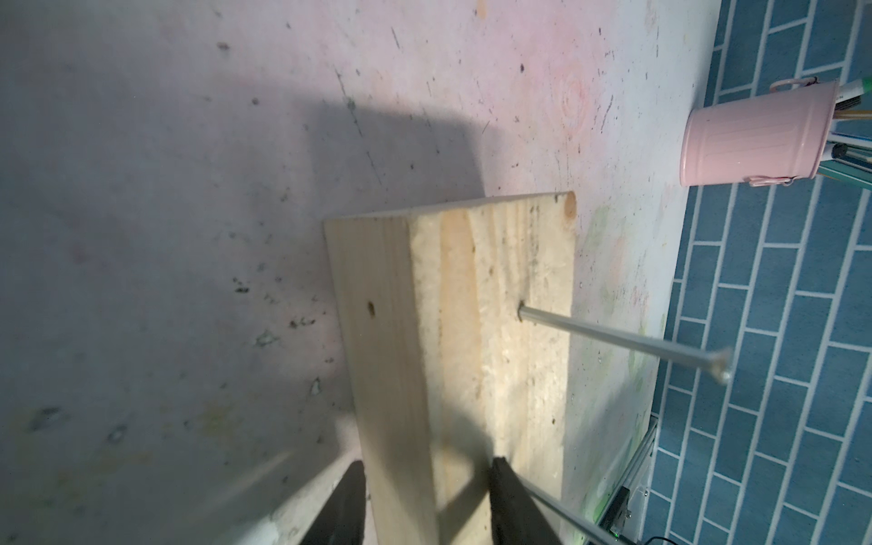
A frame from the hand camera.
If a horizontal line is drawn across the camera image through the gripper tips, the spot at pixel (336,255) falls above it.
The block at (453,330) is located 4.7 cm from the end effector's fingertips.
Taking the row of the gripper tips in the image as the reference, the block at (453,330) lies above it.
